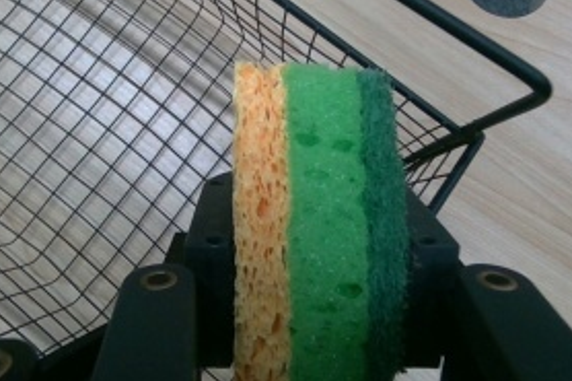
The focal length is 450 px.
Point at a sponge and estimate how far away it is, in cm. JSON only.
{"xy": [317, 206], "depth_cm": 7.1}
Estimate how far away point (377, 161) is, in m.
0.073
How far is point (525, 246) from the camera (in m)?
0.213
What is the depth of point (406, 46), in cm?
22.8
